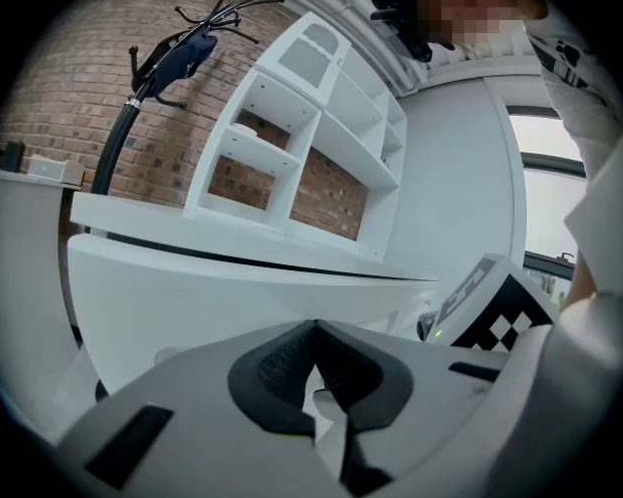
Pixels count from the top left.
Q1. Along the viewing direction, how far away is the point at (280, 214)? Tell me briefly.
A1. The point at (280, 214) sits 524 mm from the camera.

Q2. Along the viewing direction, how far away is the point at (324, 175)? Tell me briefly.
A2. The point at (324, 175) sits 916 mm from the camera.

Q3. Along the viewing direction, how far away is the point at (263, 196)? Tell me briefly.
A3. The point at (263, 196) sits 727 mm from the camera.

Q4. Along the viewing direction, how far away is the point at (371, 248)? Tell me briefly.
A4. The point at (371, 248) sits 1010 mm from the camera.

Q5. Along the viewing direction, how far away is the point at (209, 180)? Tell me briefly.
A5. The point at (209, 180) sits 479 mm from the camera.

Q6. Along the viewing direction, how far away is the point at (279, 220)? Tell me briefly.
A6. The point at (279, 220) sits 517 mm from the camera.

